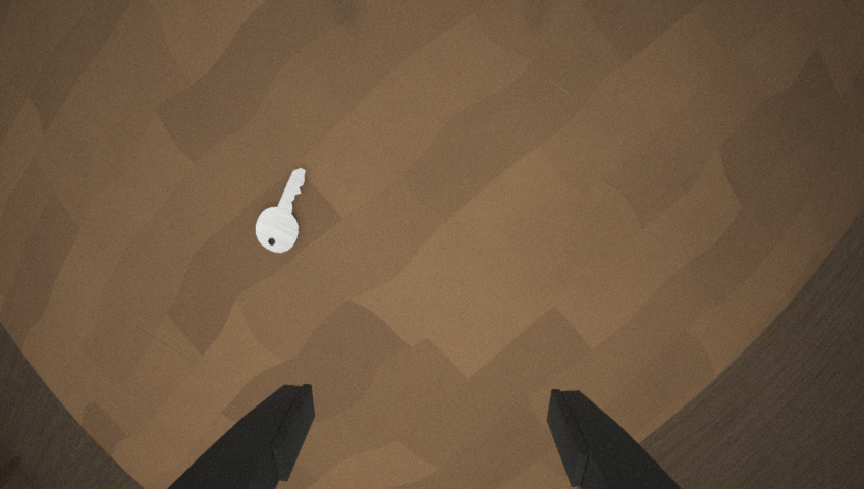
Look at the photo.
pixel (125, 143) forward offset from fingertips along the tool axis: 11.0 cm.
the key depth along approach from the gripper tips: 10.8 cm.
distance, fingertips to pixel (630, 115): 17.0 cm.
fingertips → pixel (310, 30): 17.5 cm.
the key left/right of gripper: Left.
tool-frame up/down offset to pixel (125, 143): Up: 7.4 cm.
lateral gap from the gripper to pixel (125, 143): Left: 17.0 cm.
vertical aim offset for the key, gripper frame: Up: 3.0 cm.
